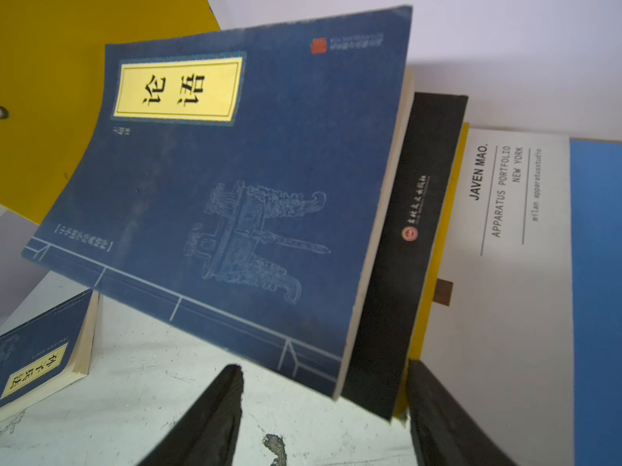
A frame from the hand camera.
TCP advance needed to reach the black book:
3.2 centimeters.
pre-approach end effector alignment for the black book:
Right: 3.5 centimeters, up: 2.9 centimeters.
